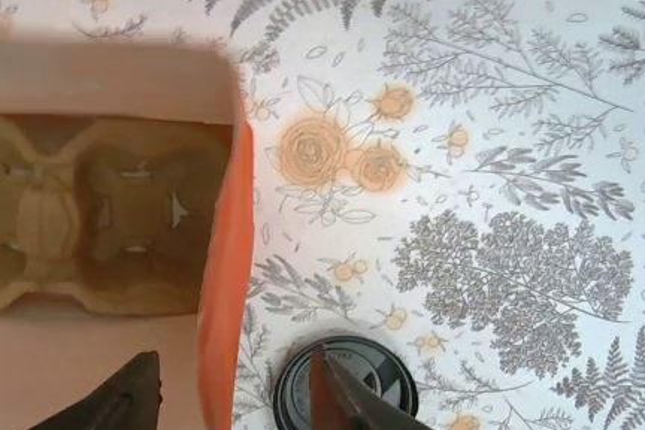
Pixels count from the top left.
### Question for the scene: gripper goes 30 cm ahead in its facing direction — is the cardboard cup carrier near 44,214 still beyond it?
No.

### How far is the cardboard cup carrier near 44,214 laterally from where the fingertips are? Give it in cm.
Should be 9.8 cm left.

